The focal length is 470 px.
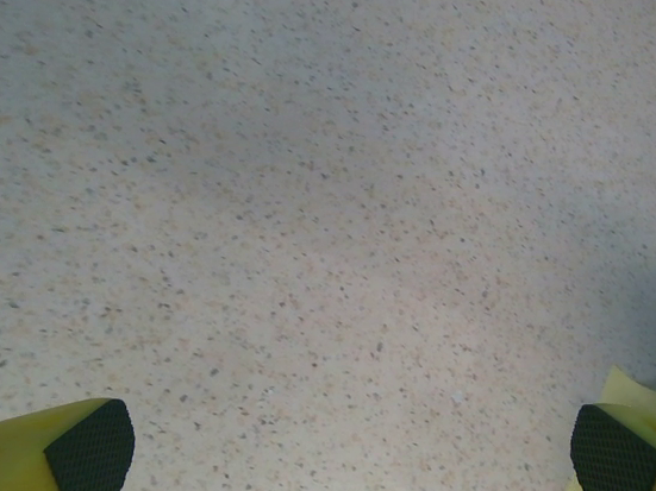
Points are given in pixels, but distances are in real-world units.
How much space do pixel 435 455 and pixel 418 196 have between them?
0.160 metres

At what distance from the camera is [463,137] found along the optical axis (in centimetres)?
31.5

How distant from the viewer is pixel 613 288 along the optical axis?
350 mm

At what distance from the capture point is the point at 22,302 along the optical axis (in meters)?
0.212

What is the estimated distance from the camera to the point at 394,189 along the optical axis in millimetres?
290

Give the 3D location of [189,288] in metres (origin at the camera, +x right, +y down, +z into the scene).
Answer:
(-0.070, 0.022, 0.239)

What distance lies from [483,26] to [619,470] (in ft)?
1.092

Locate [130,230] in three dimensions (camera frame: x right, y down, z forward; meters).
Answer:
(-0.098, -0.008, 0.233)

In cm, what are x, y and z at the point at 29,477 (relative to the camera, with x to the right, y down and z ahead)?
(-4.3, 3.3, 6.7)

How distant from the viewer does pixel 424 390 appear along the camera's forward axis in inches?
10.98

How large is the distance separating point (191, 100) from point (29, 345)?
0.469 ft

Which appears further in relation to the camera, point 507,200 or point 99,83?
point 507,200

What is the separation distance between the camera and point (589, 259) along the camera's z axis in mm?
344

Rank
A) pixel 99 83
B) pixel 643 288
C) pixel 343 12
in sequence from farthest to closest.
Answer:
pixel 643 288 → pixel 343 12 → pixel 99 83

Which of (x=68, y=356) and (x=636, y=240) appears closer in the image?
(x=68, y=356)

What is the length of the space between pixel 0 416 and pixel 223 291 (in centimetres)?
10.9

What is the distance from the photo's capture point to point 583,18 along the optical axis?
37.7cm

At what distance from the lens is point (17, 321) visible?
21.0 centimetres

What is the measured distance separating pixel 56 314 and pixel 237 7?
0.191 m

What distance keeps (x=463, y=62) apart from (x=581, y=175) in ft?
0.425

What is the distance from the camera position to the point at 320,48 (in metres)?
0.284

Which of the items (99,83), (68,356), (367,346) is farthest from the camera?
(367,346)

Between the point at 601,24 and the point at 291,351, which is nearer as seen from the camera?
the point at 291,351
